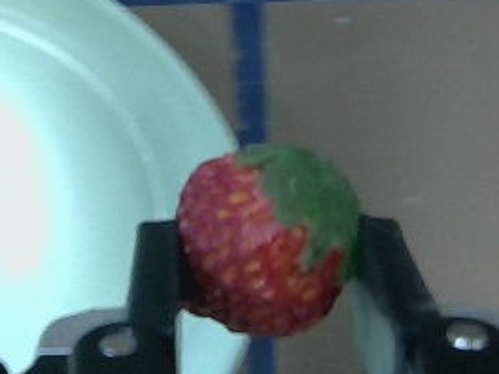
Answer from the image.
Width-wise, the dark-red strawberry comes in at 3.0 centimetres.
The dark-red strawberry has a depth from the camera of 14.6 centimetres.
